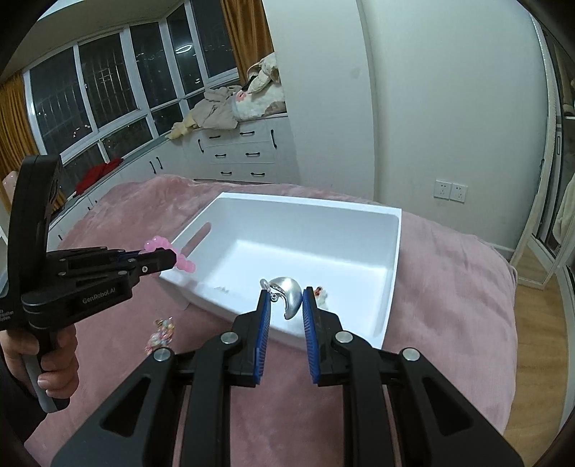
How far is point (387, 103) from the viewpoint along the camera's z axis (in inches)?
28.90

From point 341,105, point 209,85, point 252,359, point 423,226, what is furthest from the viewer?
point 209,85

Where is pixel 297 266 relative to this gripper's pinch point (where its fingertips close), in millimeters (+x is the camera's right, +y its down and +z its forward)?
(15, 6, 215)

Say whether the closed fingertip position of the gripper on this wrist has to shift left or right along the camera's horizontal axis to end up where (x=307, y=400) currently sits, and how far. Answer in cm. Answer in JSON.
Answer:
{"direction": "right", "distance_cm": 2.0}

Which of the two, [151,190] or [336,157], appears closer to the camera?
[151,190]

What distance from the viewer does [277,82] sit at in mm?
1066

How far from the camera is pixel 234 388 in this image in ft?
0.705

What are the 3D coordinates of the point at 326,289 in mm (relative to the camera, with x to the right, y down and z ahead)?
(55, 71, 303)

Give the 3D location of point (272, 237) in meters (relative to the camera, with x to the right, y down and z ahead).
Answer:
(-0.026, -0.001, 0.367)

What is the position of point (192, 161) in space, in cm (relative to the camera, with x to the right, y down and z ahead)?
(-93.6, -75.3, 192.5)

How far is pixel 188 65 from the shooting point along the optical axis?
1810 mm

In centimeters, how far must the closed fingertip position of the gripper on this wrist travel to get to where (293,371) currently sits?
14.4

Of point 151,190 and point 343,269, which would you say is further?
point 151,190

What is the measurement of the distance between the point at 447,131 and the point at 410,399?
1027 millimetres

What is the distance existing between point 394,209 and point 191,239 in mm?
307

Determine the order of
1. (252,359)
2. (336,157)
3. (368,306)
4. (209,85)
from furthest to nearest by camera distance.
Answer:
(209,85) → (336,157) → (368,306) → (252,359)

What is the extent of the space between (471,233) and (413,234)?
937 mm

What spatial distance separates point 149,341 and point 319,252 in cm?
32.1

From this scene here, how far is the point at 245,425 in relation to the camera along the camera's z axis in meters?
0.177

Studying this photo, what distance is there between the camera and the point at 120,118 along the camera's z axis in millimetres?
1623

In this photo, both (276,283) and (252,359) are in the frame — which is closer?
(252,359)

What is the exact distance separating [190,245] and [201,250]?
2.1cm

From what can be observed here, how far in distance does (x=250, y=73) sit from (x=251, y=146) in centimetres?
55.2

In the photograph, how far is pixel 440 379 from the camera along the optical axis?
0.150 ft

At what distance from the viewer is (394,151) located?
86.8 centimetres

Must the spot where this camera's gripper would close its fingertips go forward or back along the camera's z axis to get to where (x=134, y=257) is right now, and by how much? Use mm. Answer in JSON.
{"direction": "forward", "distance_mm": 23}

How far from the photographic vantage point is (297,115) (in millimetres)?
857
